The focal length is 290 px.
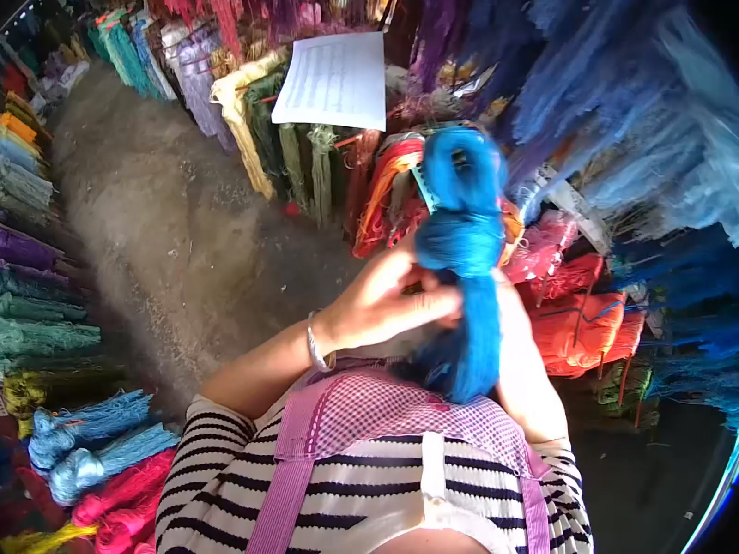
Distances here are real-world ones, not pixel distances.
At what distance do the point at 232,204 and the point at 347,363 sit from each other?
1.247 metres

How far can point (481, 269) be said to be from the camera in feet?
0.630

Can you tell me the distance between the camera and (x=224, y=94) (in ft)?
1.703

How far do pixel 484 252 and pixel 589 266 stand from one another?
1.416ft

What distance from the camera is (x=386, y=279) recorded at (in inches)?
9.16

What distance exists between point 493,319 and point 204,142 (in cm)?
194.8

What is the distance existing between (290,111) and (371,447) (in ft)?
1.737

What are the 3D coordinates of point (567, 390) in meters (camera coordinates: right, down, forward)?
(0.565, 0.313, 0.617)

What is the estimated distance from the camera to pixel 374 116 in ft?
1.550

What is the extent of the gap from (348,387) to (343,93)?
0.527 m

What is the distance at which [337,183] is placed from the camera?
0.742 m

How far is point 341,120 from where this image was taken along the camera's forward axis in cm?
46.0

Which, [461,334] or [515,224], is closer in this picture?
[461,334]

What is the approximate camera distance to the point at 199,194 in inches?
53.86

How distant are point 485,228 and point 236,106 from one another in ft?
2.254

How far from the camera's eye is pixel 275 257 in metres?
1.366

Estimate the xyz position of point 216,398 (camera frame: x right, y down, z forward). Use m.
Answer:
(-0.178, 0.145, 0.283)

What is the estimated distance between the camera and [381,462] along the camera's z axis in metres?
0.187

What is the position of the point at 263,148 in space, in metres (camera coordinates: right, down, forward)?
(-0.283, -0.356, 0.689)
